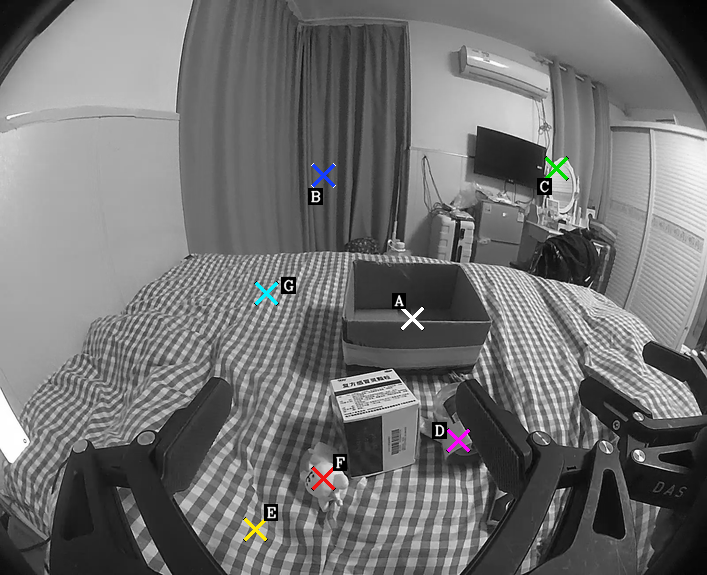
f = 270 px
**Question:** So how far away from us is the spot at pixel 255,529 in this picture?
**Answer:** 18.9 centimetres

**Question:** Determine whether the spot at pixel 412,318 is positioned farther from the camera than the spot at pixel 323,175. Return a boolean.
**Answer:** false

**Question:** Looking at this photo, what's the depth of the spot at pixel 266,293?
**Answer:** 62.2 centimetres

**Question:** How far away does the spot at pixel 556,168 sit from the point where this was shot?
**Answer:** 168.5 centimetres

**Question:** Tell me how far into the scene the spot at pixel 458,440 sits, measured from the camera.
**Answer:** 24.7 centimetres

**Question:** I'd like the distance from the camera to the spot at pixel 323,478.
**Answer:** 22.8 centimetres

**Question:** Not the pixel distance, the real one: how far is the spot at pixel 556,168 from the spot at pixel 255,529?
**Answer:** 291.9 centimetres

